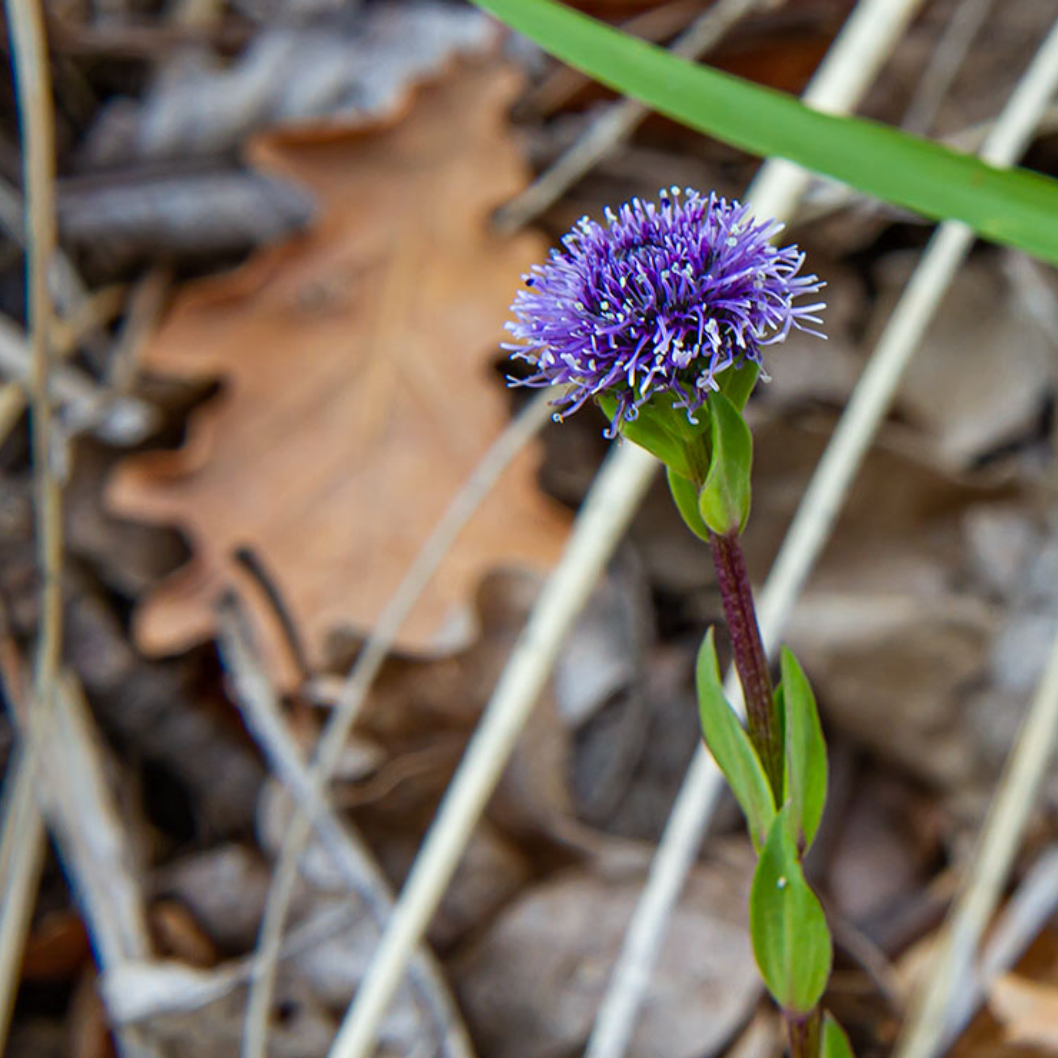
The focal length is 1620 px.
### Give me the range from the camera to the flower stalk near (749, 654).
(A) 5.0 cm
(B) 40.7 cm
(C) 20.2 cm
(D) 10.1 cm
(D)

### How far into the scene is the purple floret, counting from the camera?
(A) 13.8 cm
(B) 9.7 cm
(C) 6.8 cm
(B)

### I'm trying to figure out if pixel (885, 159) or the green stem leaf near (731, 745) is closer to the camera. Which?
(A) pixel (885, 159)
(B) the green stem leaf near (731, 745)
(B)

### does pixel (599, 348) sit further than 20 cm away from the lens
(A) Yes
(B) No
(B)

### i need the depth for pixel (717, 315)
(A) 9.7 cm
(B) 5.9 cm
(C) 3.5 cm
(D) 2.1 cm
(A)

